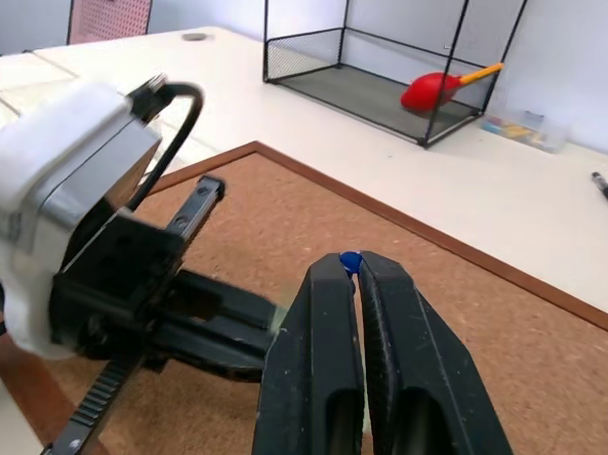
<question>Tell me the distance from the camera to the spot at pixel 85,74.
(A) 34.5 cm
(B) 59.9 cm</question>
<answer>B</answer>
<question>Along the viewing direction, how far away is the spot at pixel 55,414?
(A) 7.2 cm
(B) 11.8 cm
(C) 19.2 cm</question>
<answer>C</answer>
<question>At what distance from the camera does the spot at pixel 39,208 appear?
(A) 5.2 cm
(B) 10.1 cm
(C) 19.7 cm</question>
<answer>B</answer>
<question>The spot at pixel 57,315 and the spot at pixel 321,161: which of them is farther from the lens?
(A) the spot at pixel 321,161
(B) the spot at pixel 57,315</question>
<answer>A</answer>
<question>Is the spot at pixel 75,150 less than 6.6 cm away from where the picture was taken?
(A) Yes
(B) No</question>
<answer>B</answer>
<question>How much distance separates the camera from the spot at pixel 232,324?
(A) 38.5 cm
(B) 24.4 cm
(C) 15.5 cm
(D) 9.8 cm</question>
<answer>C</answer>
<question>distance the spot at pixel 321,161 and the spot at pixel 75,150
(A) 17.1 cm
(B) 34.5 cm</question>
<answer>B</answer>
